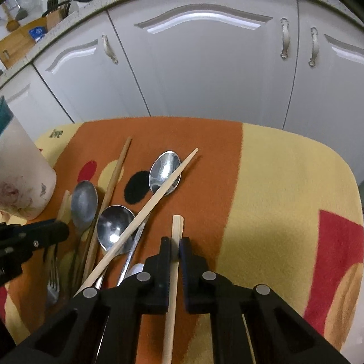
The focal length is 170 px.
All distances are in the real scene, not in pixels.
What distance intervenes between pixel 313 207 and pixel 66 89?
827 millimetres

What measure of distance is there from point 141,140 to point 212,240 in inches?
5.48

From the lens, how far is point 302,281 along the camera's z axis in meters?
0.092

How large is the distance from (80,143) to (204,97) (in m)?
0.368

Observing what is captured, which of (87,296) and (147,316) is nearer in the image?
(87,296)

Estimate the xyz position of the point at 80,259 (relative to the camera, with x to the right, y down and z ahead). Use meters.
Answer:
(-0.096, 0.072, 0.131)

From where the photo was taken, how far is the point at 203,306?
0.204ft

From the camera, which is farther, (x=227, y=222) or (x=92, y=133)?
(x=92, y=133)

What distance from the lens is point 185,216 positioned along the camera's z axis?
0.139m

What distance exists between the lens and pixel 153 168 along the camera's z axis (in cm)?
15.7

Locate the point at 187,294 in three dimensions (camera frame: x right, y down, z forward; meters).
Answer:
(0.003, 0.051, 0.067)

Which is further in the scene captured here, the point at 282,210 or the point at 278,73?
the point at 278,73

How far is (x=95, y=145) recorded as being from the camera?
0.217 metres

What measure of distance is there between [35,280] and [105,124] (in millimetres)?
241

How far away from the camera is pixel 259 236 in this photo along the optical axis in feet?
0.390

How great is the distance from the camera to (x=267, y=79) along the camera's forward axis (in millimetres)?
339

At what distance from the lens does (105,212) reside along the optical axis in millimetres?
133

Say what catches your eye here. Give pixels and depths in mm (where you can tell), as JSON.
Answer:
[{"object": "cup", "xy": [13, 182]}, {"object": "pale chopstick", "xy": [177, 227], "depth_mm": 131}]
